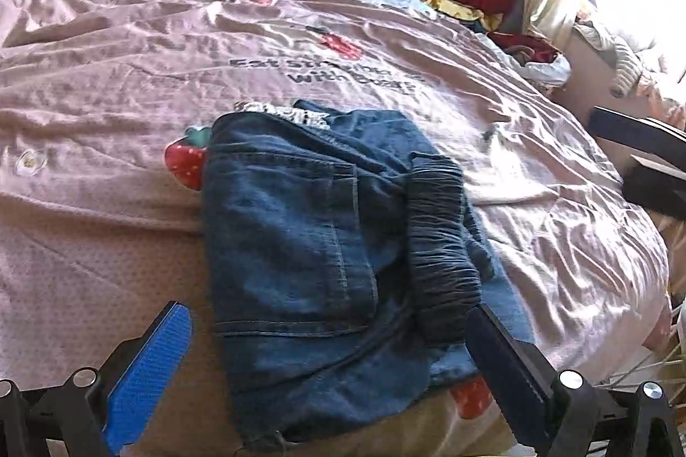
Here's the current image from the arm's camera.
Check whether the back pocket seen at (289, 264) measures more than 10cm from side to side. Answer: No.
